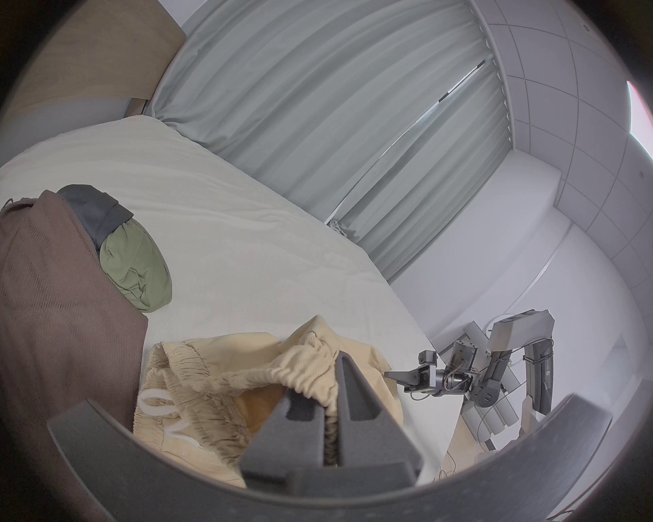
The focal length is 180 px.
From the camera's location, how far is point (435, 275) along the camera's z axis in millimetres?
1972

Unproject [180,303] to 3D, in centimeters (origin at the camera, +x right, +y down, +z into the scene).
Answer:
(-21.6, 6.3, 21.2)

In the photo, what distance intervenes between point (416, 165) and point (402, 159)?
14.6 cm

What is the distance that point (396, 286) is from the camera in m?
2.209

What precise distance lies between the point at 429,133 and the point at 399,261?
1.378 meters

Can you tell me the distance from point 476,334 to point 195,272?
2.601m

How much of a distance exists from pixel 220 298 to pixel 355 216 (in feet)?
4.309

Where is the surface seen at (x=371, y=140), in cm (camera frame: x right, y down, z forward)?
(31.5, -83.8, 105.5)

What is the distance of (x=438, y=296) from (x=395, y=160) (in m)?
1.659

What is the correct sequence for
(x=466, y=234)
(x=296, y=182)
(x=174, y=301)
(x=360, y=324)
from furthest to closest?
(x=466, y=234)
(x=296, y=182)
(x=360, y=324)
(x=174, y=301)

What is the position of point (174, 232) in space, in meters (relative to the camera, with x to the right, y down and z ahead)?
(-0.303, -0.057, 0.284)

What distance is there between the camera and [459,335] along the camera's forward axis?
185.7 centimetres

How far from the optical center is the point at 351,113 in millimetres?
896

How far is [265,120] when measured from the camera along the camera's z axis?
2.691 ft

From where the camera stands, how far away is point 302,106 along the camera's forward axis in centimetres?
80.3

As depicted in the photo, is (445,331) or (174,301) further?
(445,331)

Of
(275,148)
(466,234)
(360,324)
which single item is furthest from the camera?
(466,234)

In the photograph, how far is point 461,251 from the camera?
181.8cm

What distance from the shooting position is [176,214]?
314 millimetres

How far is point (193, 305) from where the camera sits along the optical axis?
8.93 inches

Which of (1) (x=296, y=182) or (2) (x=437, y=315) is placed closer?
(1) (x=296, y=182)

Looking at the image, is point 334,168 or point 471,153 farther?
point 471,153

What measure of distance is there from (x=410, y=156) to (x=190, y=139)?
4.905 feet
